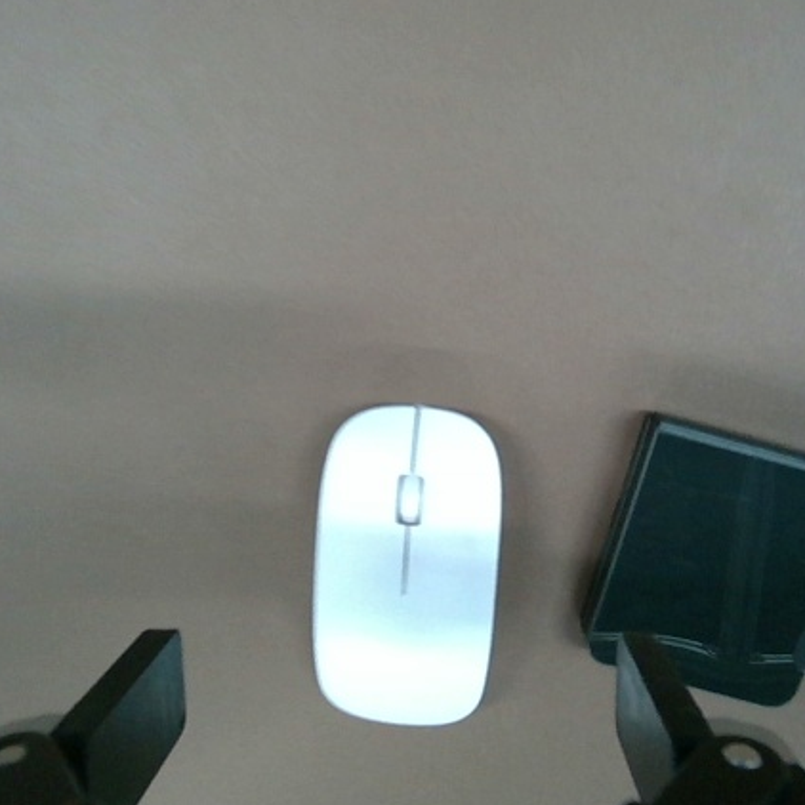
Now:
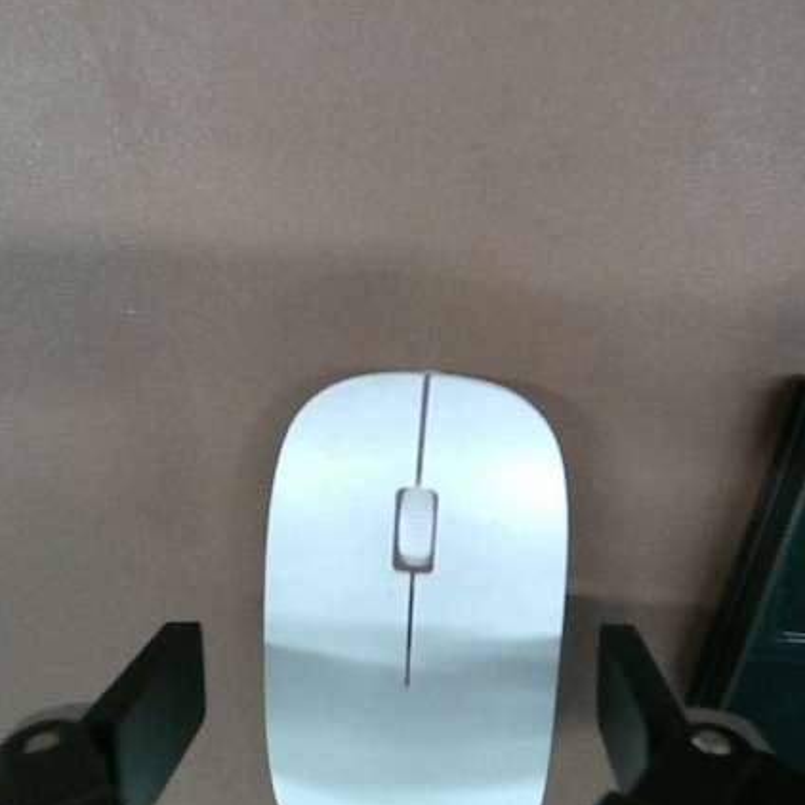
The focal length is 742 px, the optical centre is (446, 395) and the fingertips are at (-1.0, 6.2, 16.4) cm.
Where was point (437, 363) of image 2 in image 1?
[424, 399]
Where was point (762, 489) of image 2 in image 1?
[622, 481]
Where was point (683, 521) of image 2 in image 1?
[574, 501]
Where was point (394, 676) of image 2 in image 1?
[396, 588]
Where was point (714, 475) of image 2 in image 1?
[593, 472]
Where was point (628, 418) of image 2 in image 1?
[541, 436]
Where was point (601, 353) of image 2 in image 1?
[524, 395]
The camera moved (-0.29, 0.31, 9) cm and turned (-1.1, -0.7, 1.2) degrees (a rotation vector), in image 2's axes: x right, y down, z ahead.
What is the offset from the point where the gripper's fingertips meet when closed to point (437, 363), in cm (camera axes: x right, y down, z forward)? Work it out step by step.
In image 1: (424, 399)
Lens distortion: small
With the camera's turn undone = (424, 399) rotated by (1.1, 0.7, -1.2) degrees = (433, 385)
Parallax in y = 385 − 363 = 22 px
Pixels from centre = 385 − 395 = -10 px
Depth = (focal length × move down − pixels from centre × move ahead) ÷ parallax = (742 × 0.31 − (-10) × 9) ÷ 22 = (230.02 − (-90)) ÷ 22 = 320.02 ÷ 22 = 14.5 cm
Right of the camera = (x − centre x) × depth ÷ focal length = (437 − 446) × 14.5 ÷ 742 = -0.2 cm
Down from the camera = (y − centre y) × depth ÷ focal length = (363 − 395) × 14.5 ÷ 742 = -0.6 cm
From the fingertips = (right, down, depth) − fingertips = (-0.2, -0.6, 14.5) − (-1.0, 6.2, 16.4) = (0.8, -6.8, -1.9) cm
Between the fingers? no
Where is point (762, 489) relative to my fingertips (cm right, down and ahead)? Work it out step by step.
In image 1: (622, 481)
Lens distortion: small
With the camera's turn undone = (622, 481) rotated by (1.1, 0.7, -1.2) degrees = (633, 463)
Parallax in x = 633 − 762 = -129 px
Pixels from centre = 633 − 446 = 187 px
Depth = (focal length × move right − pixels from centre × move ahead) ÷ parallax = (742 × (-0.29) − 187 × 9) ÷ (-129) = (-215.18 − 1683) ÷ (-129) = -1898.18 ÷ (-129) = 14.7 cm
Right of the camera = (x − centre x) × depth ÷ focal length = (762 − 446) × 14.7 ÷ 742 = 6.3 cm
Down from the camera = (y − centre y) × depth ÷ focal length = (489 − 395) × 14.7 ÷ 742 = 1.9 cm
From the fingertips = (right, down, depth) − fingertips = (6.3, 1.9, 14.7) − (-1.0, 6.2, 16.4) = (7.3, -4.3, -1.7) cm
Between the fingers? no
